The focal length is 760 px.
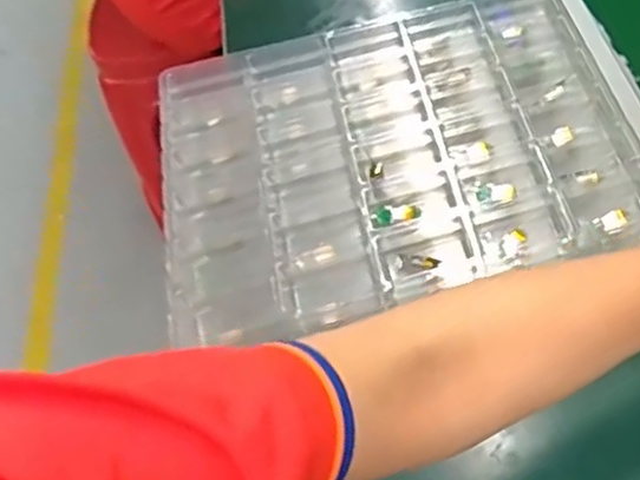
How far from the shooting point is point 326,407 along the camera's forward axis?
27.9 cm

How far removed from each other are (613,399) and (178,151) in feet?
1.104

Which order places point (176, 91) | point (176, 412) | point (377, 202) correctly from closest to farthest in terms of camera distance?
point (176, 412) < point (377, 202) < point (176, 91)

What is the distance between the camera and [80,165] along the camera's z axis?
1.459 metres

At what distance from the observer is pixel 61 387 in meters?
0.261

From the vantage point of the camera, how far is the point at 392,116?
0.529m

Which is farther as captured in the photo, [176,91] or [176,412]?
[176,91]

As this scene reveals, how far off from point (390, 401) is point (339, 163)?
0.743 ft

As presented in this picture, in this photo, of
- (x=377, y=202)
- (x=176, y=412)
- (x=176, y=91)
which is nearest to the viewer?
(x=176, y=412)

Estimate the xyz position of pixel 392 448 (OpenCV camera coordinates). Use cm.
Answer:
(3.1, 8.6, 31.5)

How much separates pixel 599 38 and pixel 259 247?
1.196ft

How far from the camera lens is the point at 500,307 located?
0.333 metres

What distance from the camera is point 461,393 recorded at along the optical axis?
0.323m

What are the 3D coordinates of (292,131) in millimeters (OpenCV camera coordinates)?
(-15, -75, 540)

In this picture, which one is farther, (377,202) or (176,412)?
(377,202)

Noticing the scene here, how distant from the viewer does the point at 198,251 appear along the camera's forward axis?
0.502 metres

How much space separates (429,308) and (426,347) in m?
0.019

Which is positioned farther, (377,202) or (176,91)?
(176,91)

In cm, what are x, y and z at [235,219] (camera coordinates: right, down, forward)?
(-4.9, -1.3, 51.0)

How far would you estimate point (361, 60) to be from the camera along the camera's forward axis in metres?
0.562

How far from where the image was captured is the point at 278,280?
1.503 ft

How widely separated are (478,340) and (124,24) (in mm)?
1062

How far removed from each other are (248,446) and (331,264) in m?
0.218
